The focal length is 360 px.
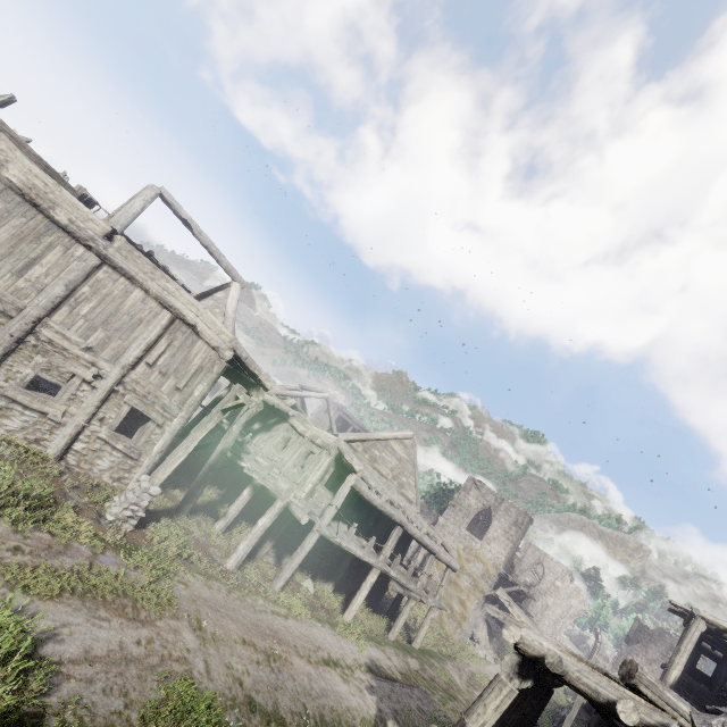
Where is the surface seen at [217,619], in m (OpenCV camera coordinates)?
(-3.65, 6.41, 9.10)

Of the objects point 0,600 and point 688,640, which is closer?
point 0,600

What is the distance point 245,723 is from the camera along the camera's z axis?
7.04 metres

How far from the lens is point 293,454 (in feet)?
60.5

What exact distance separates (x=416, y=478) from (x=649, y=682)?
614 inches

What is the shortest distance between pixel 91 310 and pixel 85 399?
2.55 meters

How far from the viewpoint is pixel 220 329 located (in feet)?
41.3

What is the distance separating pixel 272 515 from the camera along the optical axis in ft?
42.7

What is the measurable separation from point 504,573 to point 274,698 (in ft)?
86.5

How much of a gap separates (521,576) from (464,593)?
2506cm

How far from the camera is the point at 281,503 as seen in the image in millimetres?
12914

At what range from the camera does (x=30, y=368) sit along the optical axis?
9469 millimetres

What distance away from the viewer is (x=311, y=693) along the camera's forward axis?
30.6 feet

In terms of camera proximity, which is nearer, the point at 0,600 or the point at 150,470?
the point at 0,600

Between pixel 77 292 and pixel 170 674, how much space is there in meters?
9.28

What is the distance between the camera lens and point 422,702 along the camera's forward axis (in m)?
14.2

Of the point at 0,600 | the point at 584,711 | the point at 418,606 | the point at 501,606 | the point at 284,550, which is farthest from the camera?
the point at 501,606

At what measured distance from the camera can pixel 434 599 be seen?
2080 centimetres

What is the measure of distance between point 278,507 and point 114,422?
6034mm

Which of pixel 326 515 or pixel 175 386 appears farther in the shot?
pixel 326 515

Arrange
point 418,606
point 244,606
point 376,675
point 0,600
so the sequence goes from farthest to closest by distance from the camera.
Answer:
point 418,606 → point 376,675 → point 244,606 → point 0,600

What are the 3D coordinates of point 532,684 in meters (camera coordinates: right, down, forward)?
(3.22, 6.13, 6.95)

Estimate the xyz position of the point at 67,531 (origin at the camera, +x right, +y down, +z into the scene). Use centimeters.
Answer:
(-629, 356, 772)
